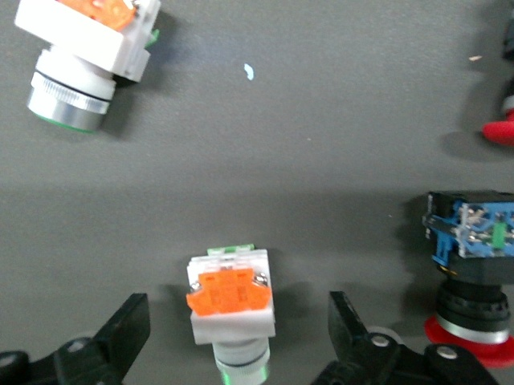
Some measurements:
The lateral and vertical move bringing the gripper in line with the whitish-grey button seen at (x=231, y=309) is 0.2 centimetres left and 1.5 centimetres up.
